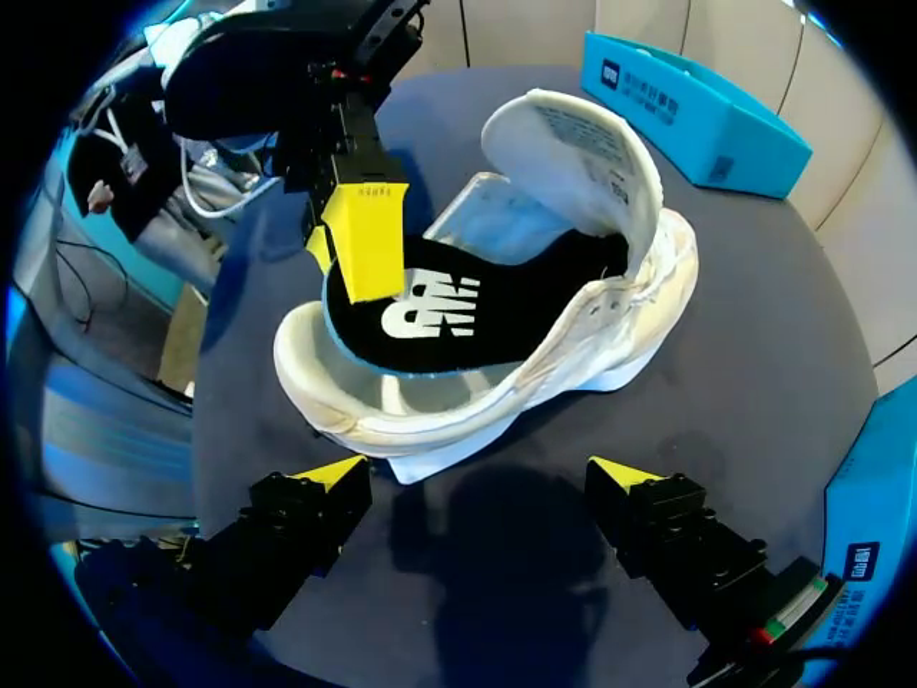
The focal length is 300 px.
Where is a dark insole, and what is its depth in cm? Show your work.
Location: (473, 311)
Endpoints: (475, 257), (479, 366)
Size in pixels = sqrt((479 - 475)^2 + (366 - 257)^2) = 109 px
Actual size ≈ 4.7 cm
Depth = focal length * actual size / size in pixels = 300 * 4.7 / 109 = 12.9 cm
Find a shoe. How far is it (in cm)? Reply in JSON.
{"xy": [424, 423], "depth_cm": 10.9}
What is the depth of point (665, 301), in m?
0.16
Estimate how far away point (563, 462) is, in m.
0.18
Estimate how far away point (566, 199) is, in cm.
10.8
